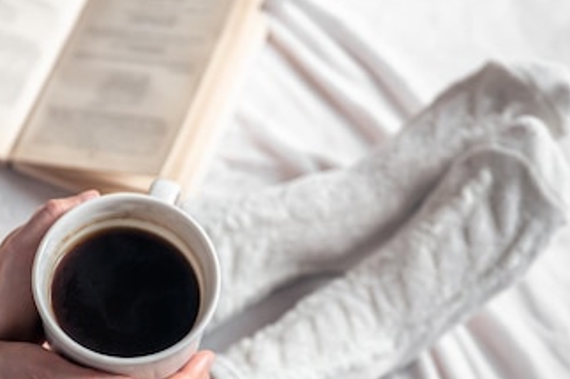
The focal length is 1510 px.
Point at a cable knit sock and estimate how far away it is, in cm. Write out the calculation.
Pixel: (373, 184)
Edges: (225, 268), (567, 74)
Size in the image = sqrt((567 - 225)^2 + (268 - 74)^2) = 393 px
Actual size: about 26.2 cm
Depth = focal length * actual size / size in the image = 1510 * 26.2 / 393 = 100.7 cm
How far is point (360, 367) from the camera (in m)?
0.946
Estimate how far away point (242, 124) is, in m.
1.106
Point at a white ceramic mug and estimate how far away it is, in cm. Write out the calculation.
Pixel: (150, 222)
Edges: (120, 372), (135, 193)
Size in the image = sqrt((135 - 120)^2 + (372 - 193)^2) = 180 px
Actual size: about 8.9 cm
Depth = focal length * actual size / size in the image = 1510 * 8.9 / 180 = 74.7 cm
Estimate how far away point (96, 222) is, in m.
0.755
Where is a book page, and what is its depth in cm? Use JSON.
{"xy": [135, 64], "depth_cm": 106.6}
